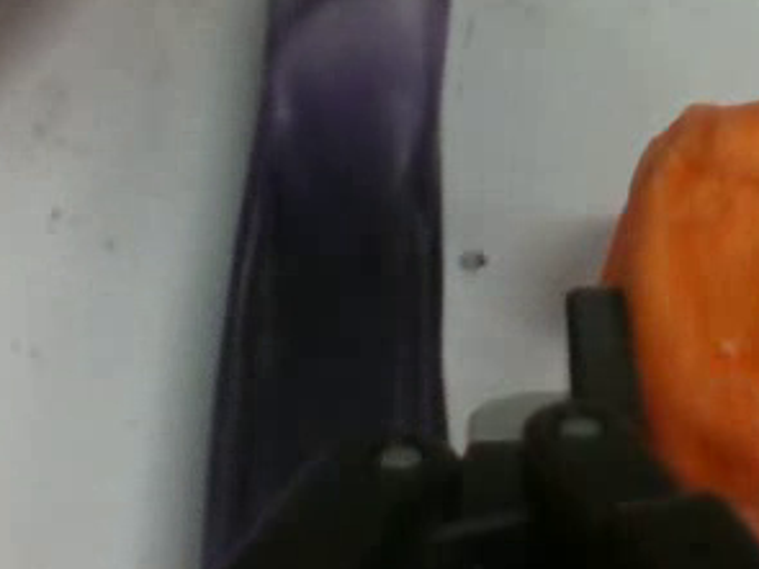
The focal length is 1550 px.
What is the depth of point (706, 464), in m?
0.166
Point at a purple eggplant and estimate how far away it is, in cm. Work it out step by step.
Location: (340, 217)
Edges: (249, 159), (441, 173)
Apparent size = sqrt((441 - 249)**2 + (173 - 159)**2) = 193 px
True size ~ 3.0 cm
Depth = focal length * true size / apparent size = 1550 * 3.0 / 193 = 24.1 cm
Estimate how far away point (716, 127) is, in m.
0.184
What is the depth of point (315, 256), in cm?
24.1
